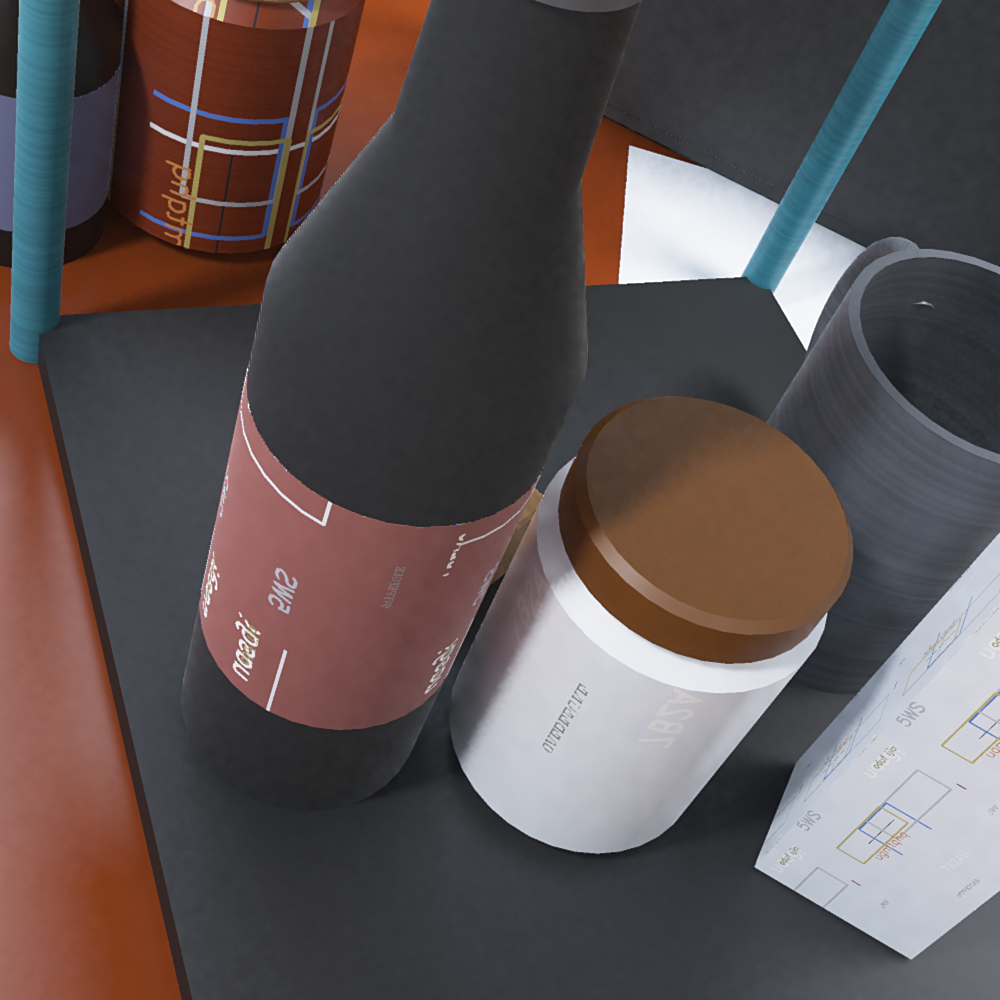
Does the gap between the lens and the spot at column 621, row 905 exceed 720 mm? Yes or no?
No
From where this photo was taken, how far away is the mug located at column 893, row 451?
352 mm
What is the Euclidean distance between the jar located at column 647, row 621 and the spot at column 621, row 905?
100 mm
Would you say the jar located at column 647, row 621 or the spot at column 674, row 391 is farther from the camera?
The spot at column 674, row 391
What's the depth to the spot at column 65, row 420?
405 mm
